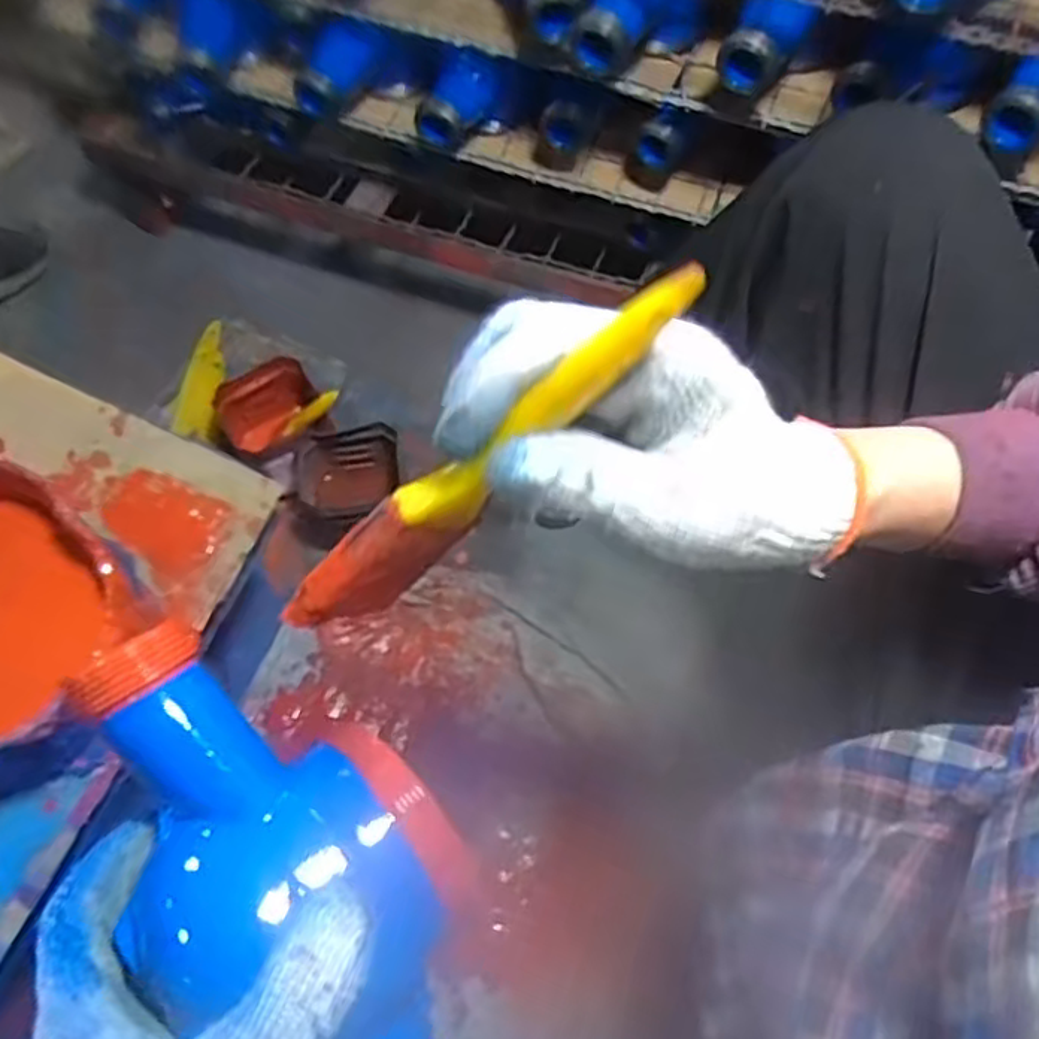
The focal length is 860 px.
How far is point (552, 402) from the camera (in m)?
0.264
